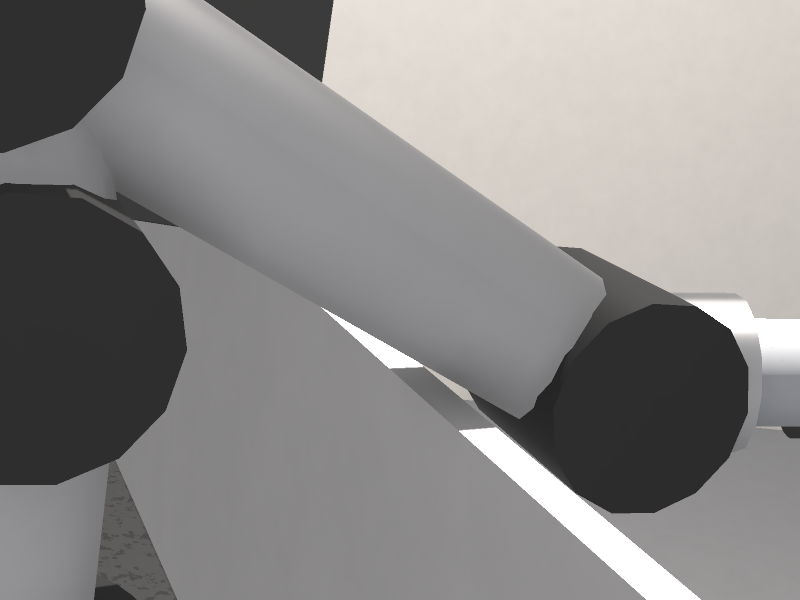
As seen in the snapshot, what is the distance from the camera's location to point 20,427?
17.47 inches

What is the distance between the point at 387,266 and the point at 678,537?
2.939m

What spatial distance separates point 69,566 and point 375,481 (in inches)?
7.25

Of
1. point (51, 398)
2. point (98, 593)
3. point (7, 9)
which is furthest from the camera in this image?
point (98, 593)

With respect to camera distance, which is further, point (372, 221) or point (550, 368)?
point (550, 368)

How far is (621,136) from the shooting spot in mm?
4027

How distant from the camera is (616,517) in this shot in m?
3.381

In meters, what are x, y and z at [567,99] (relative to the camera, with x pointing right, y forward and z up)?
(0.503, 3.967, 0.602)

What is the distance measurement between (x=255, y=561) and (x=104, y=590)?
0.251 m

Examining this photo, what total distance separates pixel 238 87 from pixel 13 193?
0.308 ft

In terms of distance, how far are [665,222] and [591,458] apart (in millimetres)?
3618

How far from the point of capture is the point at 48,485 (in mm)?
472

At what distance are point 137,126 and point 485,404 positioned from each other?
275mm

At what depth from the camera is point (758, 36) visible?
4021mm

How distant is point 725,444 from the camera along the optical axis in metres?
0.621

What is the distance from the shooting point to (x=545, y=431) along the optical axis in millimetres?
595

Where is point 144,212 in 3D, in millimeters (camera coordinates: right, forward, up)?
(-163, 843, 56)

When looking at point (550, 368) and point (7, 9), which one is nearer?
point (7, 9)

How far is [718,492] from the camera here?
12.100 feet

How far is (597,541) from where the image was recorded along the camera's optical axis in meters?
0.461

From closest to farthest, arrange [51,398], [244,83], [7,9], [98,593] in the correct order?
1. [7,9]
2. [51,398]
3. [244,83]
4. [98,593]

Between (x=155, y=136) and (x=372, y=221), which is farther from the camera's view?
(x=372, y=221)

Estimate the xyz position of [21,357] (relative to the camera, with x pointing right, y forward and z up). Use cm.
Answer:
(-12.5, 43.7, -1.9)
